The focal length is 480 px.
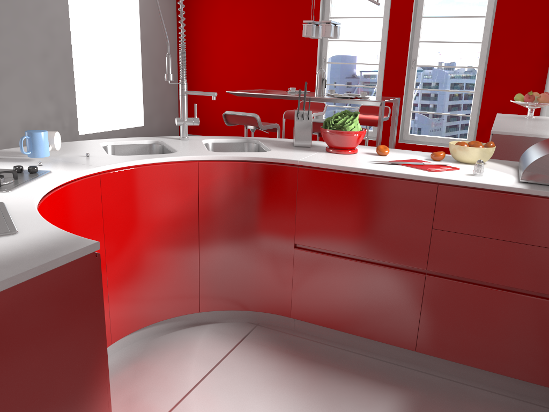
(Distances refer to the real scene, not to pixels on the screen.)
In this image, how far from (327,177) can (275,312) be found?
0.75 meters

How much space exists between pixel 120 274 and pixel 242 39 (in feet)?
19.9

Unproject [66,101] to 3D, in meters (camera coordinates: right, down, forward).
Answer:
(-2.67, -1.34, 6.10)

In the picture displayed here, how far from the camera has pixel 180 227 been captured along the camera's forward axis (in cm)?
220

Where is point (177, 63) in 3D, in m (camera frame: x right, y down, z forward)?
(-1.64, -2.39, 8.00)

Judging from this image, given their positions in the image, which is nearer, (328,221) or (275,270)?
(328,221)

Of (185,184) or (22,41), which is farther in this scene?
(22,41)

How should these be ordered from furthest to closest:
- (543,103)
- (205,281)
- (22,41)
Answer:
(22,41) > (543,103) > (205,281)

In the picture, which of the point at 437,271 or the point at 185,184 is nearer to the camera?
the point at 437,271

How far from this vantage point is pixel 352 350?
2252mm

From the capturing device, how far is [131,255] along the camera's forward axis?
2070 mm

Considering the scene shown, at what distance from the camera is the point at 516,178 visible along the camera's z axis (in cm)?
191

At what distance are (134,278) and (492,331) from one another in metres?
1.53

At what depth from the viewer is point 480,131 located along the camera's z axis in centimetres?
625

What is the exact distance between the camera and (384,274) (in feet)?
6.80

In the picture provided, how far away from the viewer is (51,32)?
575 cm

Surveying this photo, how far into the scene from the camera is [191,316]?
7.88 feet

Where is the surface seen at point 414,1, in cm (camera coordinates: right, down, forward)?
(183, -268, 623)

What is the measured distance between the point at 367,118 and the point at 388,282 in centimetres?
380

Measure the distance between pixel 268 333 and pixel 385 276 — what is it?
2.24 ft

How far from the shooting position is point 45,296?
98cm

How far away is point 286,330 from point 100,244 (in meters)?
1.02

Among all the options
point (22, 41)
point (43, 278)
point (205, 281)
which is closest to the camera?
point (43, 278)
